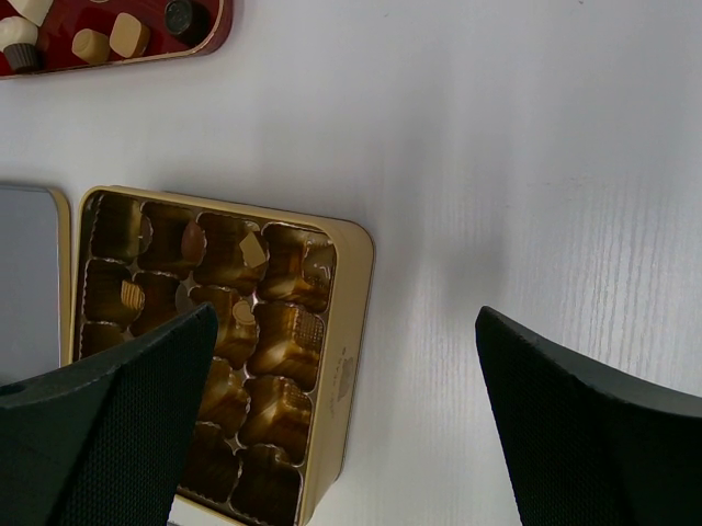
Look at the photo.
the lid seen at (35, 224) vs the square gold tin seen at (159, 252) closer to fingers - The square gold tin.
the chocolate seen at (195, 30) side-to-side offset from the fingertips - Left 10 cm.
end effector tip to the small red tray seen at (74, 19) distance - 35 cm.
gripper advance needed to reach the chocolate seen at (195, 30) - 21 cm.
